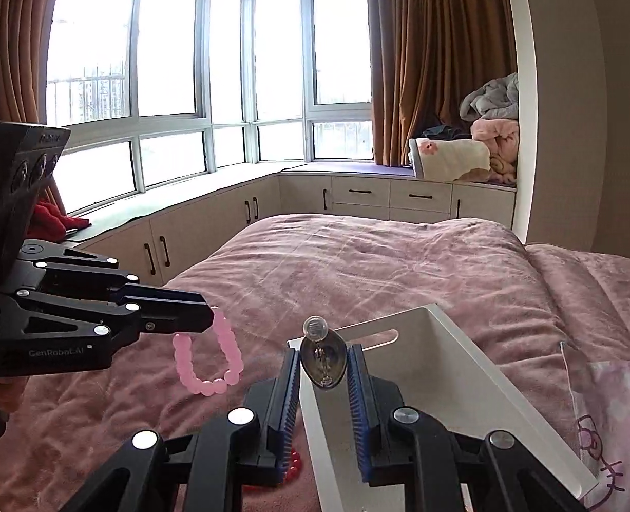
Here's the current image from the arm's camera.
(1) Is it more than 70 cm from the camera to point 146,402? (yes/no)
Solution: No.
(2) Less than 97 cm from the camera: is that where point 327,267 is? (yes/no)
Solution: Yes.
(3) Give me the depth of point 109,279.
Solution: 16.5 cm from the camera.
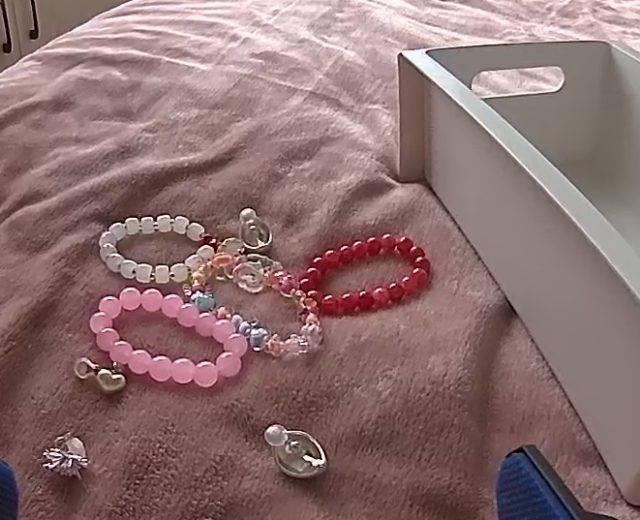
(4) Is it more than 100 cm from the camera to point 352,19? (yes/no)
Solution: No.
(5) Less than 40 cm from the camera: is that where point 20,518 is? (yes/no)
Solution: Yes.
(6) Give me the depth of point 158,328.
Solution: 30.3 cm from the camera.
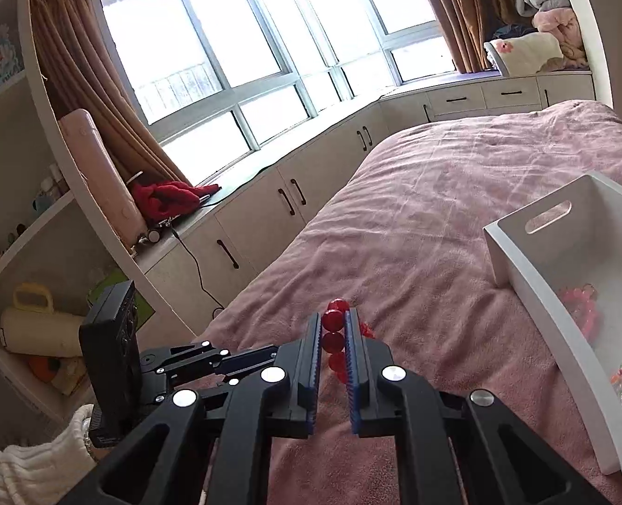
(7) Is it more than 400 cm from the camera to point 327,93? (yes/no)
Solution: No.
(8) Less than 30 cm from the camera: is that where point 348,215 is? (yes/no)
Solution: No.
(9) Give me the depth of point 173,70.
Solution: 134.7 cm from the camera.
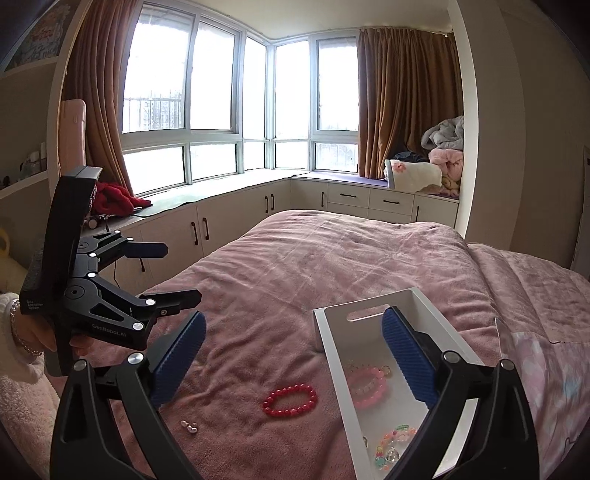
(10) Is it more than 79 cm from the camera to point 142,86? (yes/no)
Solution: Yes.
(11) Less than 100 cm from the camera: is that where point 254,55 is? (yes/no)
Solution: No.
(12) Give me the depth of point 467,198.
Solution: 118.9 cm from the camera.
